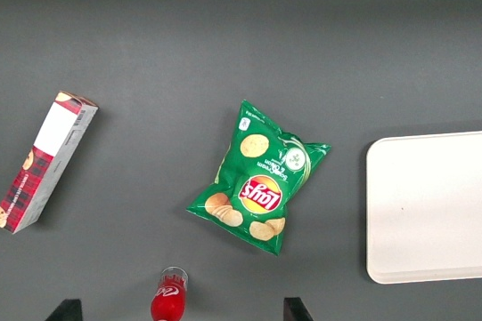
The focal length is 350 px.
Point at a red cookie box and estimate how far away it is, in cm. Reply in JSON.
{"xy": [43, 162], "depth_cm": 51.0}
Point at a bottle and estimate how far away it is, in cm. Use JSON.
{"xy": [166, 306], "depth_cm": 47.4}
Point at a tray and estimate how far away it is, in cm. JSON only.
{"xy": [431, 207], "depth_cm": 59.2}
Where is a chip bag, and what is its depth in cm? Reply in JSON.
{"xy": [259, 176], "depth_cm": 50.9}
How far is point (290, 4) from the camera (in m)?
0.554
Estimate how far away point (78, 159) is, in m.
0.591
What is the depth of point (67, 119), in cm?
50.4
